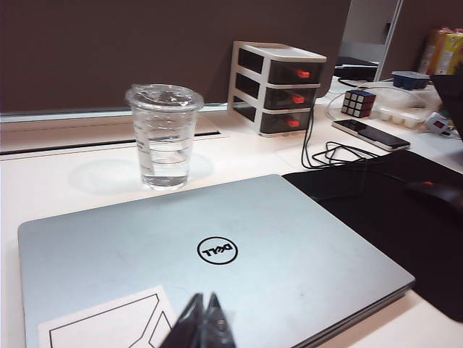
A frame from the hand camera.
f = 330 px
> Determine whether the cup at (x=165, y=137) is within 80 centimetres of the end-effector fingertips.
Yes.
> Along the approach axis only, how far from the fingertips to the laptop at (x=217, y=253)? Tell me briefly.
17.6 centimetres in the pointing direction.
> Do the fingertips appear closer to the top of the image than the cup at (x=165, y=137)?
No.
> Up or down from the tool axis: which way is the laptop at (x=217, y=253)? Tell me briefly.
Move down.
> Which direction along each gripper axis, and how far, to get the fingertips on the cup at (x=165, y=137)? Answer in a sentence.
Move the gripper 8.2 centimetres to the left, 7.5 centimetres down and 30.7 centimetres forward.
